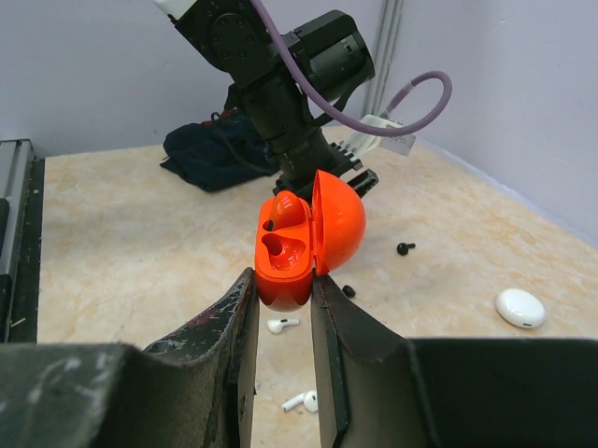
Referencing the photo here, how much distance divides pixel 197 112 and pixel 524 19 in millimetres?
591

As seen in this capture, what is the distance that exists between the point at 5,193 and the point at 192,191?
9.94 inches

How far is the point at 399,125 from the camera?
0.369 m

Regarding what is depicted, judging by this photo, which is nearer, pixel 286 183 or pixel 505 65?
pixel 286 183

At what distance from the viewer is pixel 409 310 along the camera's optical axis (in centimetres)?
40.0

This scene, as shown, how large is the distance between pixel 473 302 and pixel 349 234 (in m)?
0.361

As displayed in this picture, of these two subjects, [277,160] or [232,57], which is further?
[277,160]

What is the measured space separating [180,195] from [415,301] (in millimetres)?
358

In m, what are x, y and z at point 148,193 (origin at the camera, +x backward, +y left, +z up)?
(-0.539, 0.223, 0.049)

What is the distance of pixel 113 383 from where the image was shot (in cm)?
3.3

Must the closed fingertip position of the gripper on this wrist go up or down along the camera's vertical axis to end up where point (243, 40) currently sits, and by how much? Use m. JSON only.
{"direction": "up", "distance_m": 0.169}

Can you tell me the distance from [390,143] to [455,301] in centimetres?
19.6

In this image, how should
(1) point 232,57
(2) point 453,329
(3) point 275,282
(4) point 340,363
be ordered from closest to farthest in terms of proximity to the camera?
(4) point 340,363 → (3) point 275,282 → (1) point 232,57 → (2) point 453,329

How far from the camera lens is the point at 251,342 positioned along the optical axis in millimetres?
110

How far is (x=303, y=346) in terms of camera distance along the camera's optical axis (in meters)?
0.349

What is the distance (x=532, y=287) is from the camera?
1.475 feet

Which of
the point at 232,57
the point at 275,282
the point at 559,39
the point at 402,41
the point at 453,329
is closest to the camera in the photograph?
the point at 275,282

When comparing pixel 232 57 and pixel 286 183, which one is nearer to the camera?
pixel 232 57

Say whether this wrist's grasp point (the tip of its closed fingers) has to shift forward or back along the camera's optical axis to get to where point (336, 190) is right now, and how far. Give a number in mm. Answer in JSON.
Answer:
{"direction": "back", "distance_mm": 21}

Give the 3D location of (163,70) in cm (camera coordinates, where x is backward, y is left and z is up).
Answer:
(-66.4, 24.8, 28.6)

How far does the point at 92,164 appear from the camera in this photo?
23.33 inches

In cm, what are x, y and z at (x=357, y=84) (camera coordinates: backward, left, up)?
(-34.5, -5.5, 13.5)

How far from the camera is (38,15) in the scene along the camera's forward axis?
0.550 meters

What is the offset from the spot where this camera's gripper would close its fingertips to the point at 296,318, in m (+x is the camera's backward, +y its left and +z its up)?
(-0.227, -0.001, -0.074)

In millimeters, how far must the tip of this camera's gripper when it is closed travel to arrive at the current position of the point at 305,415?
198

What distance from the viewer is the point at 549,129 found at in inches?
22.62

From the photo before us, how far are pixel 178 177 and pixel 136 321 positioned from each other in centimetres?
28.7
